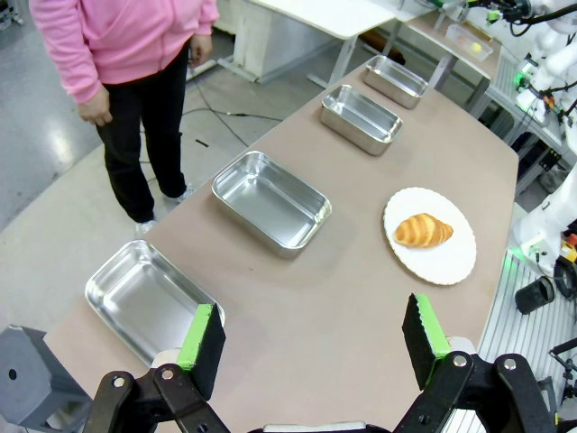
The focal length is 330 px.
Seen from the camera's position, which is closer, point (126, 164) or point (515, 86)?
point (126, 164)

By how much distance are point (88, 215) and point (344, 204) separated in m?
1.371

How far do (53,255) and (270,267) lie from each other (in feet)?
4.413

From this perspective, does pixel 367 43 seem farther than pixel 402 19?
Yes

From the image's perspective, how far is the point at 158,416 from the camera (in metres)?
0.091

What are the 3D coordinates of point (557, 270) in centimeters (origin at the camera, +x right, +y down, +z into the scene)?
(85.3, 15.5, 77.8)

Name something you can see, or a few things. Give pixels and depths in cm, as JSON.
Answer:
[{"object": "bread", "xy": [423, 230], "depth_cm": 57.3}, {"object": "counter", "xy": [306, 299], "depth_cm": 51.1}]

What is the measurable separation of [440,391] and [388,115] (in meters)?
0.760

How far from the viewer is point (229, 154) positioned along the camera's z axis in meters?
1.792

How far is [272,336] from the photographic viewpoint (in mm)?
467

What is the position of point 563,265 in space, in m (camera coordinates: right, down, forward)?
(0.877, 0.141, 0.770)

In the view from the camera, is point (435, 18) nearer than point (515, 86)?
No

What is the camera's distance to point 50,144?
1569 mm

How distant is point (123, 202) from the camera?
4.171 ft

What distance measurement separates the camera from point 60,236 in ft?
4.401

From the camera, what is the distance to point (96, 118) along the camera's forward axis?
0.729 m

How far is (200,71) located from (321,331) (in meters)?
2.160

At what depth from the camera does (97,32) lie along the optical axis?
55.8cm
